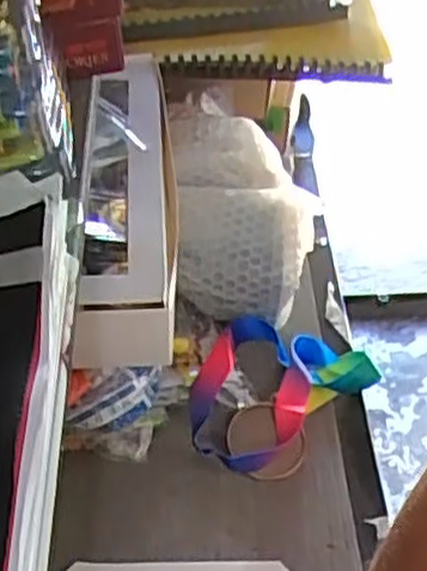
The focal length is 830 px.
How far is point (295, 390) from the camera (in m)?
0.675
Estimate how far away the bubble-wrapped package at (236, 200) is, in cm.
75.8
